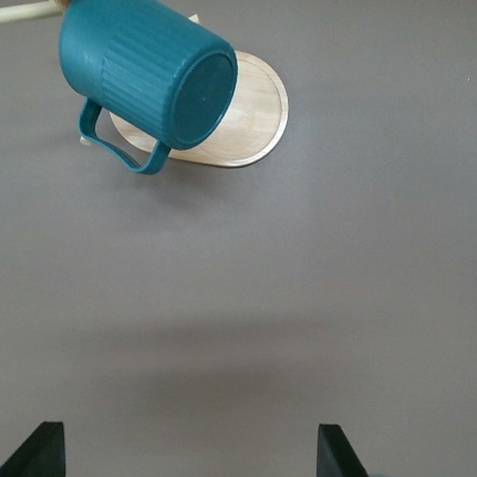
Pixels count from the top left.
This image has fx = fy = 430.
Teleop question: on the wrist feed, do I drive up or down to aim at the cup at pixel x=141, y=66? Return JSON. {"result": "up"}
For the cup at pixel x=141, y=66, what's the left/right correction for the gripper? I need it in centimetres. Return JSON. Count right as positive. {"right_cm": -3.8}
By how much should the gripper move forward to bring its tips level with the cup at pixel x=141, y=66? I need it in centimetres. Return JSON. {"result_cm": 11.0}
